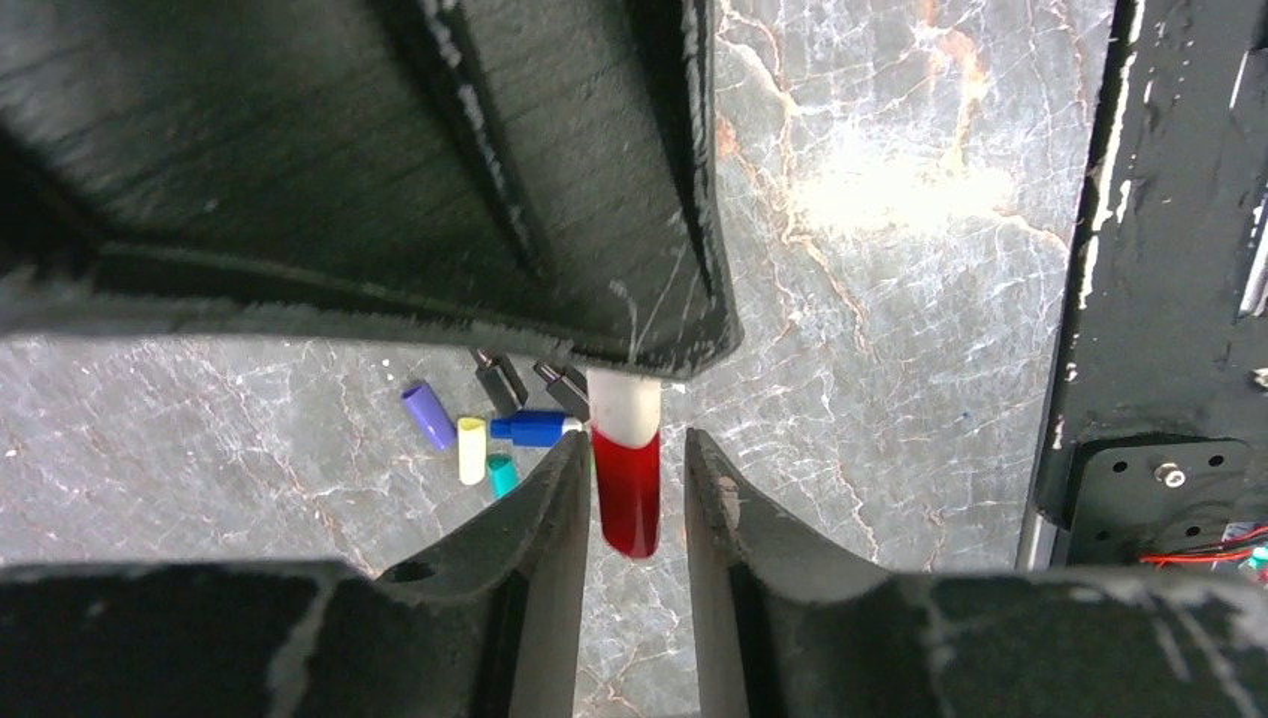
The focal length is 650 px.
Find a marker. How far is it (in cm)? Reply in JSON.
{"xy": [622, 395], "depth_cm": 10.2}
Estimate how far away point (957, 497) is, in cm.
30.9
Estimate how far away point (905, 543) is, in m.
0.32
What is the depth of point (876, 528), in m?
0.32
